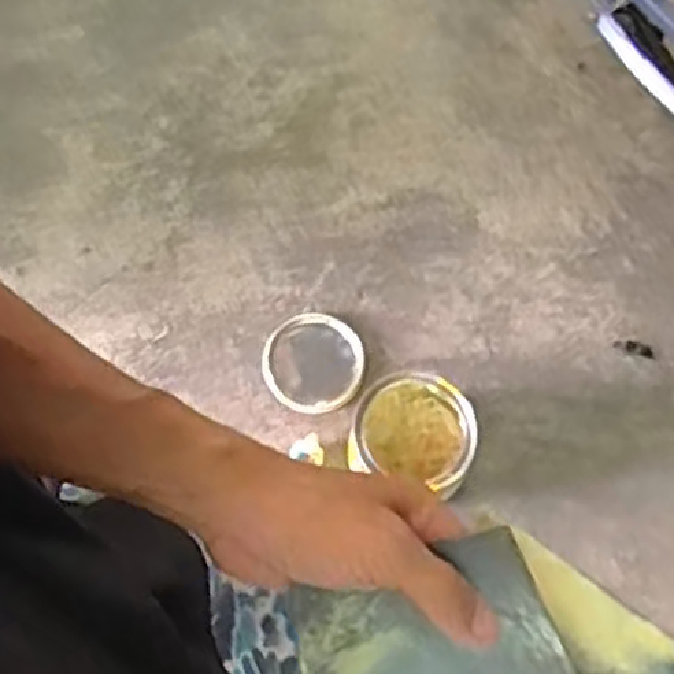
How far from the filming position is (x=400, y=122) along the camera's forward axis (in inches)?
61.72

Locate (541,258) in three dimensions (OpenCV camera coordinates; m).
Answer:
(0.315, -0.124, 1.492)

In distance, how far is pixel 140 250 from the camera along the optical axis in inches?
58.72

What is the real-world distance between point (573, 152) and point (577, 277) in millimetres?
223

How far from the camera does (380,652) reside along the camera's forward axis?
442 millimetres

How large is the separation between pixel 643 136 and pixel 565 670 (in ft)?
4.244

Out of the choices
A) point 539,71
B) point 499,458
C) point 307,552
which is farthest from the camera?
point 539,71

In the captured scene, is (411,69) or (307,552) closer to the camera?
(307,552)

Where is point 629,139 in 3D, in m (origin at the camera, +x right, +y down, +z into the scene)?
(0.477, -0.326, 1.572)

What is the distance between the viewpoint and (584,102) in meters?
1.598

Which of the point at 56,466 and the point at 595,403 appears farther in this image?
the point at 595,403

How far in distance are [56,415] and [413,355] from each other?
1081 mm

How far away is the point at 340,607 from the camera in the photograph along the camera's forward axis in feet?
1.453

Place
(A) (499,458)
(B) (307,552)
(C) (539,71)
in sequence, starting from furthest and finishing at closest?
1. (C) (539,71)
2. (A) (499,458)
3. (B) (307,552)

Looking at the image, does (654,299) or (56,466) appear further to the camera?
(654,299)

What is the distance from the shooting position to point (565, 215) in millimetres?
1522

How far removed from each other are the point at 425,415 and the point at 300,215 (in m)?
0.380

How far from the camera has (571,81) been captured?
5.291 ft

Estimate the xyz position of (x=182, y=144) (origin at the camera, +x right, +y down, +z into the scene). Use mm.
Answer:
(-252, -315, 1518)

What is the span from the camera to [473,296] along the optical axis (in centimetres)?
147.3

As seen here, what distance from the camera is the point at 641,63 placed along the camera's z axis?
102.8cm

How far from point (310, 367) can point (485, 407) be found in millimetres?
269

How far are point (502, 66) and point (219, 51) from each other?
1.578 feet
